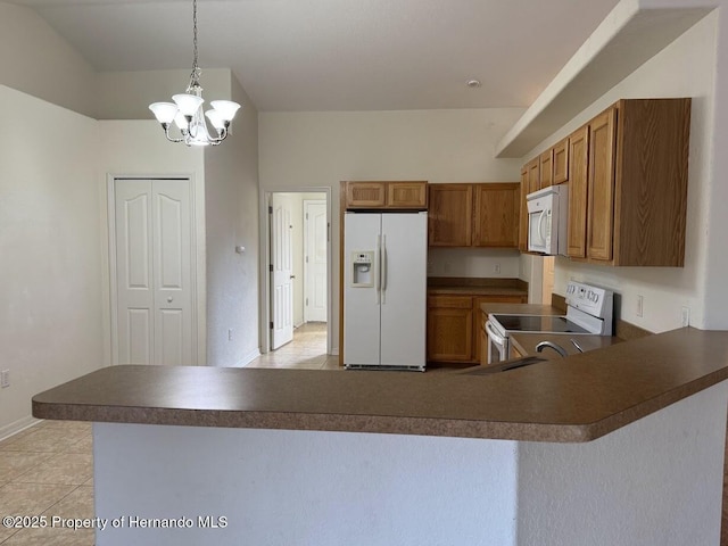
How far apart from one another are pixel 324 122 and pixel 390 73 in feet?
3.78

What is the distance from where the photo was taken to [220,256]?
4.60 m

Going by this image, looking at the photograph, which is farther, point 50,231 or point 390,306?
point 390,306

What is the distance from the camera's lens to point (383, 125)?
5555 millimetres

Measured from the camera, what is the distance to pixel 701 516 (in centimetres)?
149

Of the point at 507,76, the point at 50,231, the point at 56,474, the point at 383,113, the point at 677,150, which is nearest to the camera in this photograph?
the point at 677,150

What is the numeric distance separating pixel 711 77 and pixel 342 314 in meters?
3.88

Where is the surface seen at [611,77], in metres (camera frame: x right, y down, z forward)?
(1.39, -1.09, 2.68)

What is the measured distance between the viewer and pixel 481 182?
543 centimetres

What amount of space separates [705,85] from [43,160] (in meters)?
4.25

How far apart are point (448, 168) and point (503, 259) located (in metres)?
1.24

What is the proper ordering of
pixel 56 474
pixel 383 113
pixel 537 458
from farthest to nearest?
pixel 383 113 > pixel 56 474 > pixel 537 458

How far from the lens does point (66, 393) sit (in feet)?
3.55

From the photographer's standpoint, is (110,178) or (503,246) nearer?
(110,178)

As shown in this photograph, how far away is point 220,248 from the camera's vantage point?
15.1 feet

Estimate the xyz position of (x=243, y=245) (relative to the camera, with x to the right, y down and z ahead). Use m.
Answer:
(-1.32, -0.31, 5.28)

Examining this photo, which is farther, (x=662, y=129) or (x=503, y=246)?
(x=503, y=246)

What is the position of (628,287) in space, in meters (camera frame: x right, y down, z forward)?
(1.50, 0.08, 2.71)

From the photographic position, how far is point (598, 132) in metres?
2.39

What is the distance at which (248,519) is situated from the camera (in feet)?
3.78

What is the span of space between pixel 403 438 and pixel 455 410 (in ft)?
0.70

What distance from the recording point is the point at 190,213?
14.1ft

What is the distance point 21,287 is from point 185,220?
1343 millimetres
